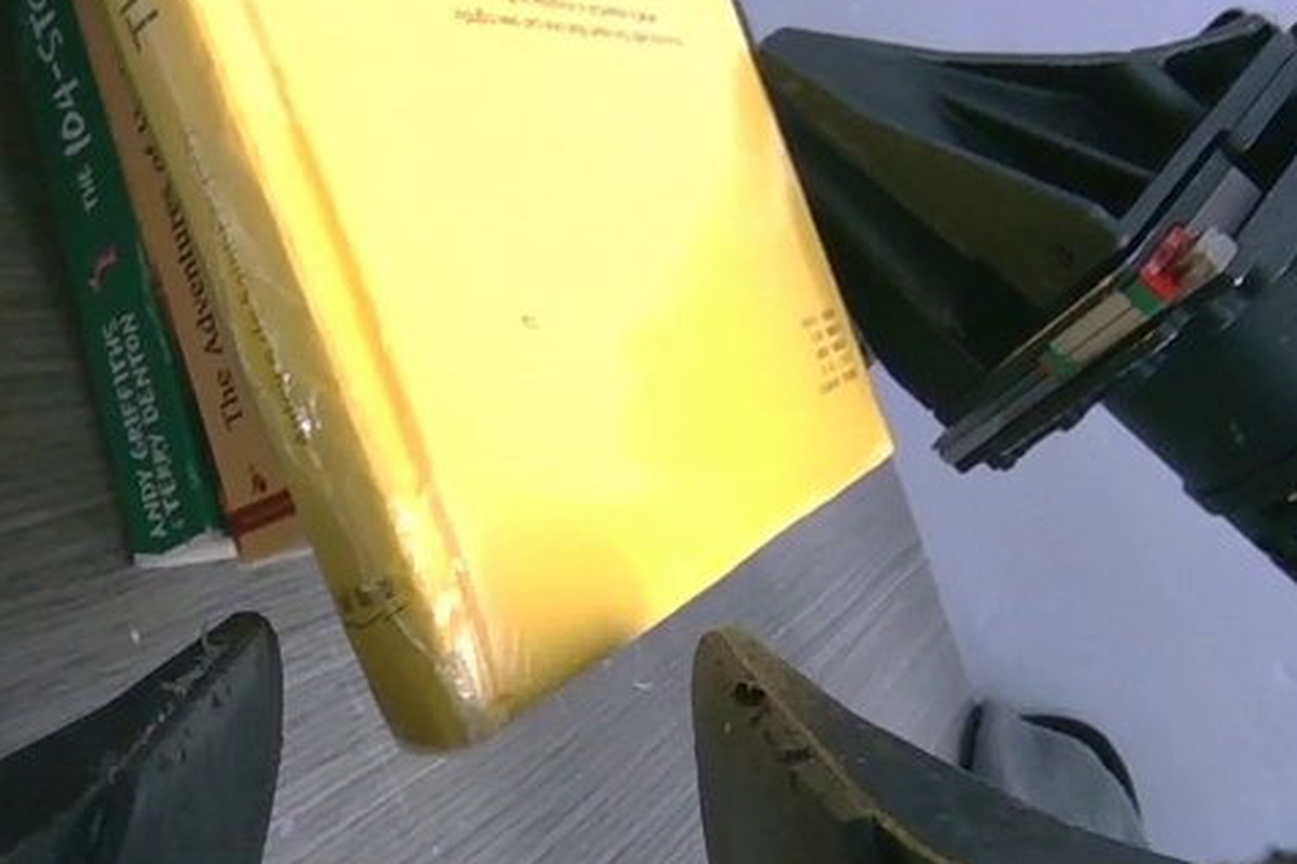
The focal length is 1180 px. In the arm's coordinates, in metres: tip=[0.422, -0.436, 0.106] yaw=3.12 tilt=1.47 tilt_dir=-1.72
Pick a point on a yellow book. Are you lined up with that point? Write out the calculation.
Yellow book: at (429, 28)
Where the gripper would land, going straight down: (478, 653)
Error right in the image ≈ -0.037 m
Error up in the image ≈ 0.065 m
Image right, in the arm's axes = (cos(yaw), sin(yaw)) = (cos(3.12), sin(3.12)) = (-1.000, 0.022)
Image up, in the arm's axes = (-sin(yaw), cos(yaw)) = (-0.022, -1.000)
Move = error right × image right + error up × image up = -0.037 × (-1.000, 0.022) + 0.065 × (-0.022, -1.000) = (0.036, -0.066) m
Target = tip + move = (0.422, -0.436) + (0.036, -0.066) = (0.458, -0.502) m
Distance to move = √(0.036² + (-0.066)²) = 0.075 m
Lined up (within 0.02 m)? 0.075 ≥ 0.02, so no
